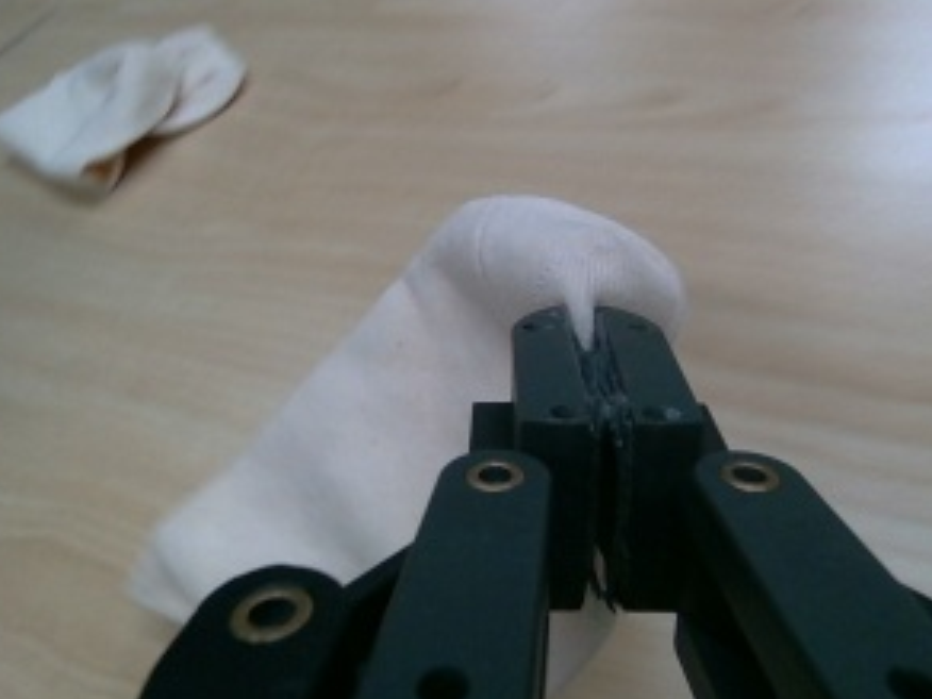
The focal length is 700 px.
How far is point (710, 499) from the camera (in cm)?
6.8
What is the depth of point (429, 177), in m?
0.254
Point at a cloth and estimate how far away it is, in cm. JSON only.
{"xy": [145, 90], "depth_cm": 29.6}
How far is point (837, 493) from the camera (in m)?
0.158
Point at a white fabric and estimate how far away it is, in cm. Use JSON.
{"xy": [317, 499], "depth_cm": 13.2}
